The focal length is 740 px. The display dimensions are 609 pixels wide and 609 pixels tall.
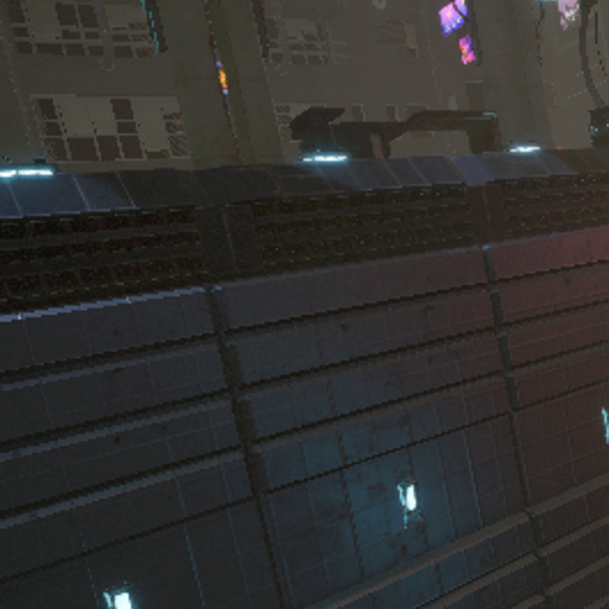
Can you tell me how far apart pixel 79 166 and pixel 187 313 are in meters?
12.4

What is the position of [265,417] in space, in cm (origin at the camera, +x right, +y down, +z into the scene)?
(-60, 199, 1289)

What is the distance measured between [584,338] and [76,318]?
10.9 metres

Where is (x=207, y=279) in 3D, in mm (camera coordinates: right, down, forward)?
(-1520, -349, 13219)

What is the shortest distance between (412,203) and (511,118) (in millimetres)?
8381

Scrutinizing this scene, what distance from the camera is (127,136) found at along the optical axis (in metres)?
24.3

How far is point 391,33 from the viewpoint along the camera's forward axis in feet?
93.3

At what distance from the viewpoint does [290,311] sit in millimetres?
13332

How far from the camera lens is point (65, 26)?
23.9m

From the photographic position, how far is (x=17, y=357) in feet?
37.5

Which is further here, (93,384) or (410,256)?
(410,256)

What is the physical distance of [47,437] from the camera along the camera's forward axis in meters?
11.7

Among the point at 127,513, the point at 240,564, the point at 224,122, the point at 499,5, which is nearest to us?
the point at 127,513

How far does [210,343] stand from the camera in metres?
12.9

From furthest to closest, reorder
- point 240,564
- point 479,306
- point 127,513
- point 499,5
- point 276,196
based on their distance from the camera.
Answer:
point 499,5 > point 479,306 > point 276,196 > point 240,564 > point 127,513

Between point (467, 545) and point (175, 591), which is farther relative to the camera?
point (467, 545)

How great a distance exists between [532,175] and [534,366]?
15.1ft

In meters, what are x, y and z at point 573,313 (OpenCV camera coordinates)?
(6.38, 0.21, 16.68)

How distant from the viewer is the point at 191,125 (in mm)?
17830

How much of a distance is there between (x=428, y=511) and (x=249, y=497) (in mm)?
3915

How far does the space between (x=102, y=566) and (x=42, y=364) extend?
10.5 ft

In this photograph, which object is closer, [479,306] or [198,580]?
[198,580]

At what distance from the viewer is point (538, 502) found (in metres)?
15.9
